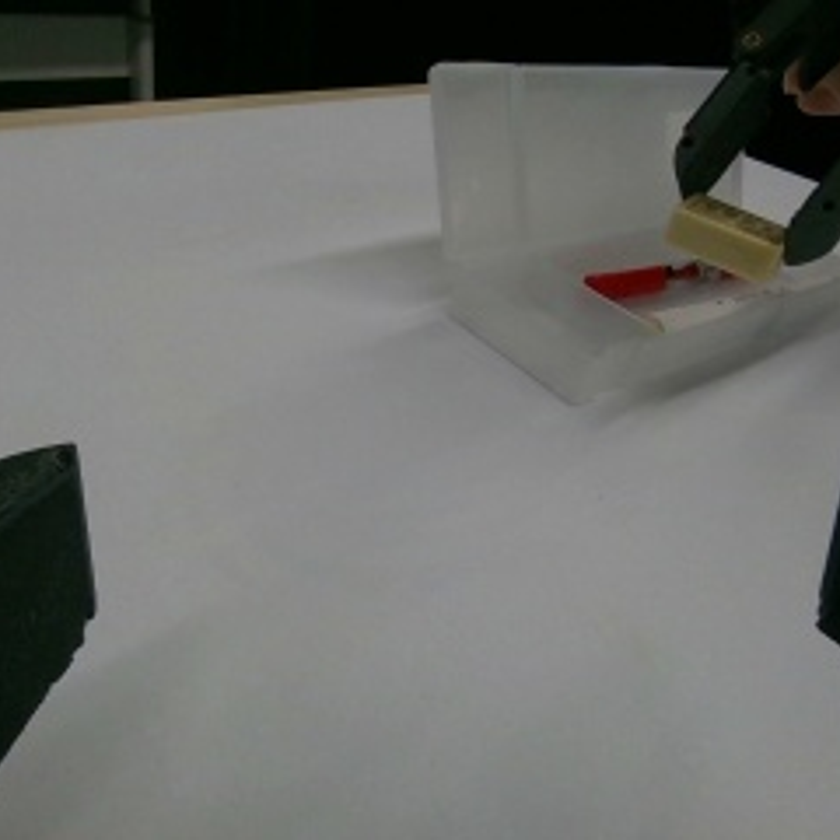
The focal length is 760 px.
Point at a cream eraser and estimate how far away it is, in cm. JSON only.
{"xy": [736, 239], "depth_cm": 21.4}
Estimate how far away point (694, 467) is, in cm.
24.3
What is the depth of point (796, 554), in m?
0.215
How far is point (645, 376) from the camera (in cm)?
28.4
